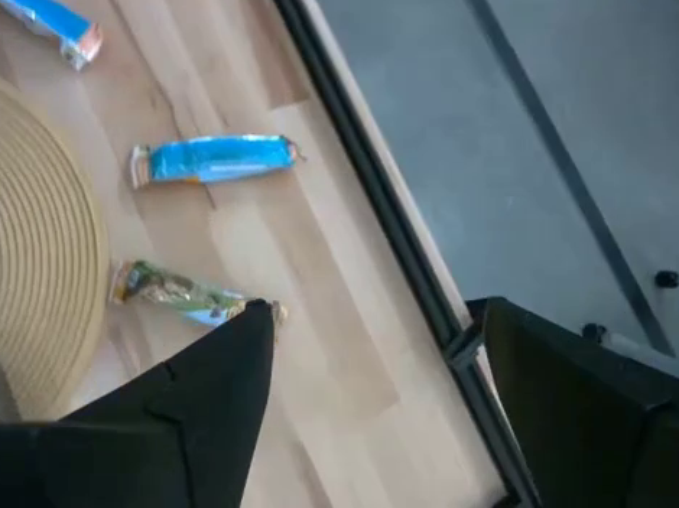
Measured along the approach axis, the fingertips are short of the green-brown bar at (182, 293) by 0.21 meters.
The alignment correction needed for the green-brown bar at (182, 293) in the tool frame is 0.13 meters to the left and 0.10 meters down.
